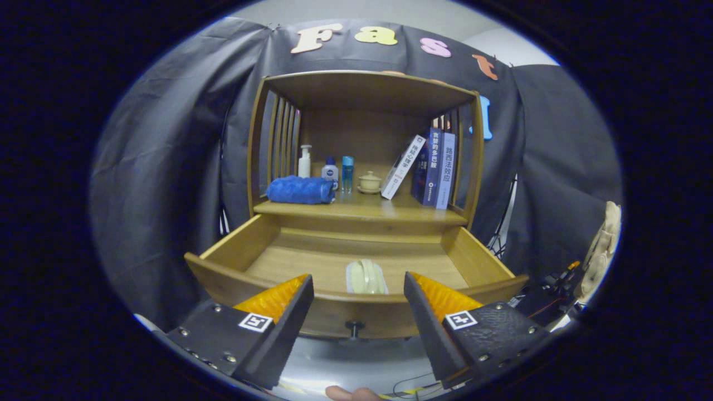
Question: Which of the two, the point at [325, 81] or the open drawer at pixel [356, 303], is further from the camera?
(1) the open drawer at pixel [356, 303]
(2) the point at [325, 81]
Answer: (2)

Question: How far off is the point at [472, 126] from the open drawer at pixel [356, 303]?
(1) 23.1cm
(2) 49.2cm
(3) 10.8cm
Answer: (2)

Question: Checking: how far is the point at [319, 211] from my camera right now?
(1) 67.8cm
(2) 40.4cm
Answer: (2)

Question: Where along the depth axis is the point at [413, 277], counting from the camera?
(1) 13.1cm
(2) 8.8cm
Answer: (1)

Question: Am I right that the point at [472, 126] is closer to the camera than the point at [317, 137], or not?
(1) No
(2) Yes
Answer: (2)

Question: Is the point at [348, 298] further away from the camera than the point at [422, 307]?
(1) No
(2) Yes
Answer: (2)

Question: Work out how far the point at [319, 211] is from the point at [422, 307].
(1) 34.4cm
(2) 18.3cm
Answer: (1)

